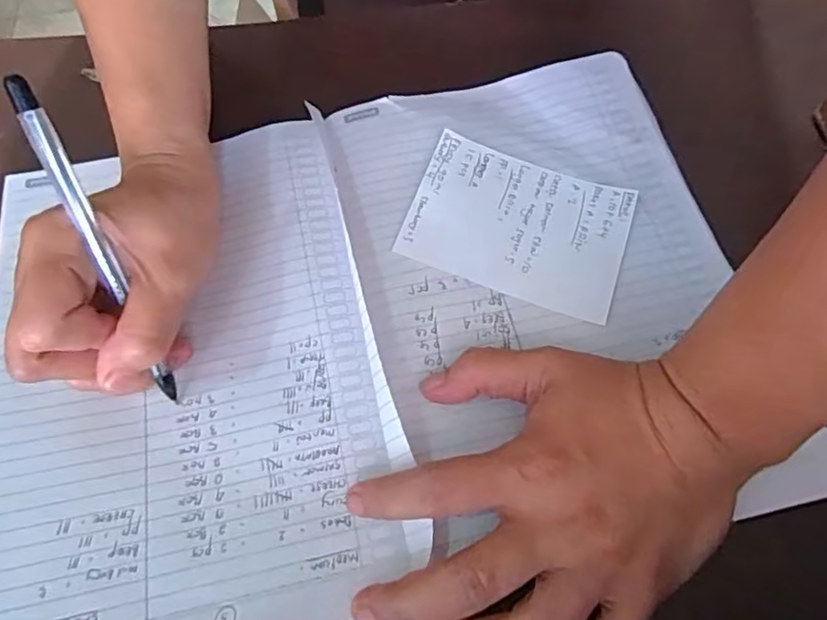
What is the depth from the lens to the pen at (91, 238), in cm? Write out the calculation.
Edges: (10, 74), (174, 401)
True span across the line of sight ~ 14.2 cm
Apparent span = sqrt((174 - 10)**2 + (401 - 74)**2) = 366 px
Focal length ~ 590 px
Distance from the camera = focal length * true span / apparent span = 590 * 14.2 / 366 = 22.9 cm
